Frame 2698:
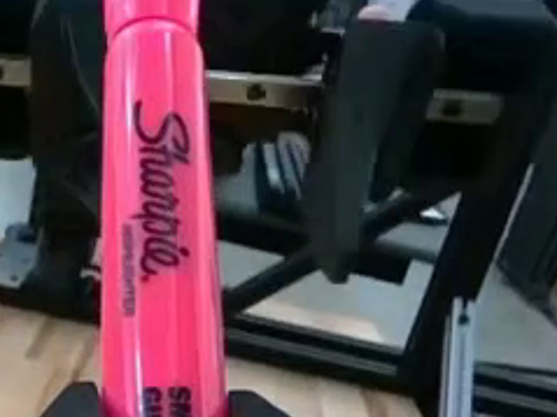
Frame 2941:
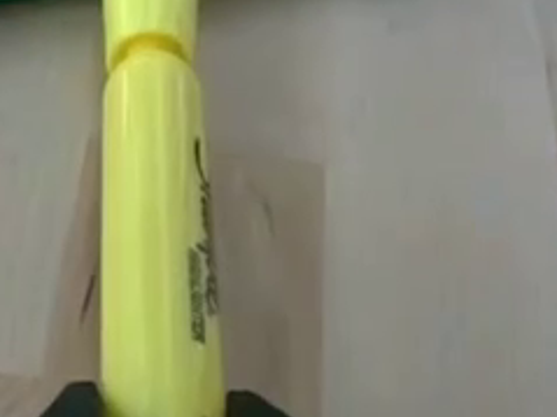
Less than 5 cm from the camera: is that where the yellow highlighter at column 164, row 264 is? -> no
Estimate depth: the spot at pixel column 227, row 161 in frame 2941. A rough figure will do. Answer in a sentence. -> The spot at pixel column 227, row 161 in frame 2941 sits about 14 cm away.
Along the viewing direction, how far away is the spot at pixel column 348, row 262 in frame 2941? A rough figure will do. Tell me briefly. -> Depth: 13 cm.
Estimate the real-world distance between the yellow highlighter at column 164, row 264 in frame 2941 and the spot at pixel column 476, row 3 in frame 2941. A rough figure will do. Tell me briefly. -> Around 10 cm.
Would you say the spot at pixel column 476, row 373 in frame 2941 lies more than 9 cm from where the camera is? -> yes
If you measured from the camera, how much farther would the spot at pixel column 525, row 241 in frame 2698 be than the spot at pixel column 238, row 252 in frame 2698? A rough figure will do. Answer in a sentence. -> The spot at pixel column 525, row 241 in frame 2698 is farther by 298 cm.
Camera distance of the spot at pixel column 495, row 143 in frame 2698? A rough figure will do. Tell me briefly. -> 25 cm from the camera.
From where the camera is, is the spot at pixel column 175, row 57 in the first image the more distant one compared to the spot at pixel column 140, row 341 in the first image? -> yes
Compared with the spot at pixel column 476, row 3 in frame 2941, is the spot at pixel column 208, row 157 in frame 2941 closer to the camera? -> yes
